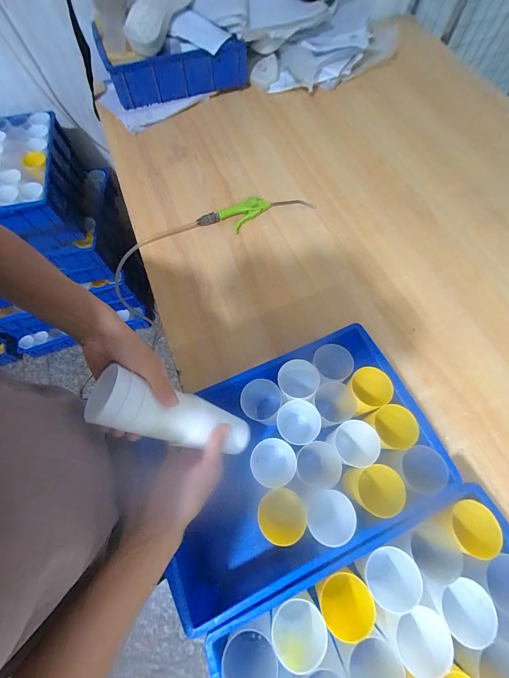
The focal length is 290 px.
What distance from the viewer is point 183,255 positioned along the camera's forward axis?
0.689 m

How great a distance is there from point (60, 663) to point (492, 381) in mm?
747

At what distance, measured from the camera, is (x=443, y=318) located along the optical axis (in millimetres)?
628

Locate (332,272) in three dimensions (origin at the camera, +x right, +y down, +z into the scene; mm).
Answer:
(181, -153, 660)

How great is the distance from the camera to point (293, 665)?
32.3 centimetres

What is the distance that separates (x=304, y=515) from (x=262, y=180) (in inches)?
32.67

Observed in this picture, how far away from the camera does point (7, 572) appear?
0.554 feet

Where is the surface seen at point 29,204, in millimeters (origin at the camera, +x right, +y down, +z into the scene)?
(-690, -412, 879)

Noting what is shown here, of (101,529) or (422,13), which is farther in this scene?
(422,13)

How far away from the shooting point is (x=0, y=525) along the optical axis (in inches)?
6.86

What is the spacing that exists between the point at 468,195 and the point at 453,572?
3.175 ft

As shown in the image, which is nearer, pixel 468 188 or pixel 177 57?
pixel 468 188

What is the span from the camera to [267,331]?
1.981 feet

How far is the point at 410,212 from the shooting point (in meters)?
0.777

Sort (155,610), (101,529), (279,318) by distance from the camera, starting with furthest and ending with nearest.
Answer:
(155,610) → (279,318) → (101,529)

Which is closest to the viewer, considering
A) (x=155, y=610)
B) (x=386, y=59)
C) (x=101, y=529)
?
(x=101, y=529)

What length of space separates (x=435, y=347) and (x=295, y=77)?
1.148 meters

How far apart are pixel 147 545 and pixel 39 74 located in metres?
1.474

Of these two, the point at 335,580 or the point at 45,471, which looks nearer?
the point at 45,471

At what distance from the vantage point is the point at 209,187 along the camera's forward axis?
763 millimetres

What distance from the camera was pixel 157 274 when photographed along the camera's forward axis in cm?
66.6

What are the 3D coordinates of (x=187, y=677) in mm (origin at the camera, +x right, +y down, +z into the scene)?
(-219, 1101, 932)

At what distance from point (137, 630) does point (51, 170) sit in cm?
155.6
